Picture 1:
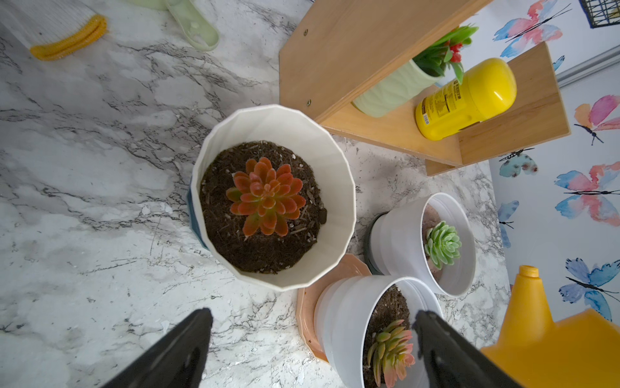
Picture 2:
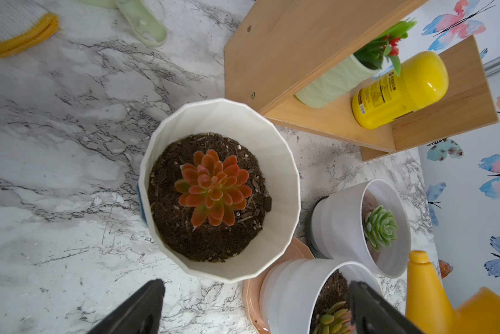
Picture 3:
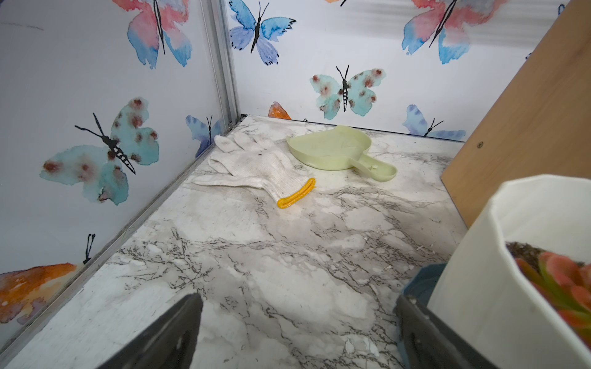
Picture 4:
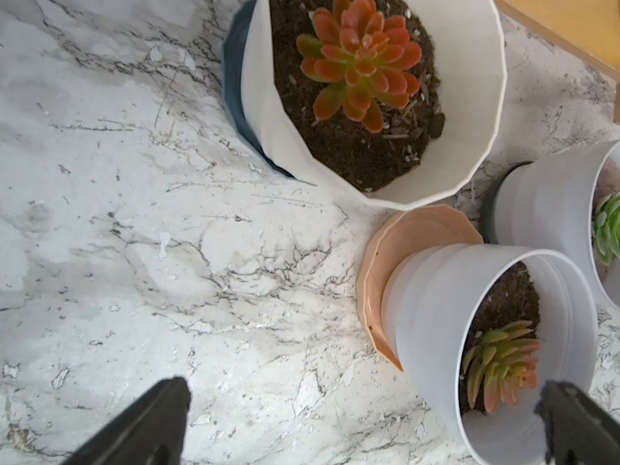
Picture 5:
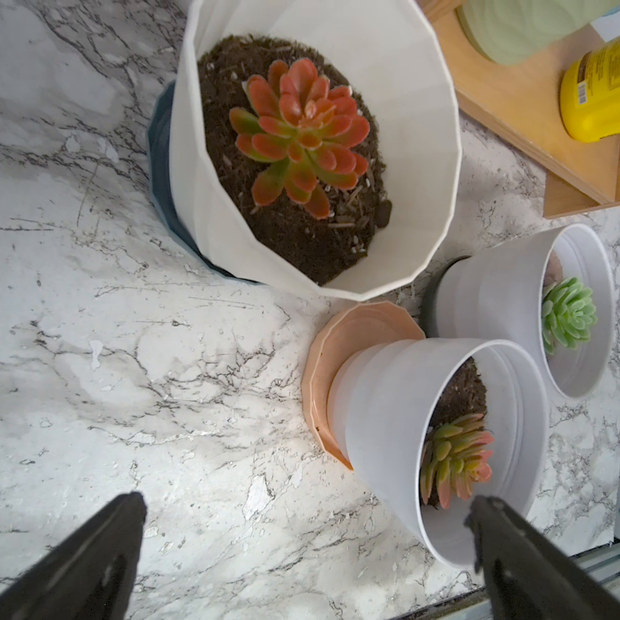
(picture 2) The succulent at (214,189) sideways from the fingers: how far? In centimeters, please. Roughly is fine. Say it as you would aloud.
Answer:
four centimetres to the left
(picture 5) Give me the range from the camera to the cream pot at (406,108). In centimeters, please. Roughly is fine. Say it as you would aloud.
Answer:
nineteen centimetres
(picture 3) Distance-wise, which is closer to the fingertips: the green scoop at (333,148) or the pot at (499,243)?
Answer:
the pot
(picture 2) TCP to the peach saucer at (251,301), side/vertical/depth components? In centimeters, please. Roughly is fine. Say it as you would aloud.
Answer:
one centimetre to the left; eighteen centimetres down; eleven centimetres forward
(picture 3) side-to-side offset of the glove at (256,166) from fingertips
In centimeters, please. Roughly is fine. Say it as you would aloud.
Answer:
six centimetres to the left
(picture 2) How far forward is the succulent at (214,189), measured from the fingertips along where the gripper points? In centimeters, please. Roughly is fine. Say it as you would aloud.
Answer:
eight centimetres
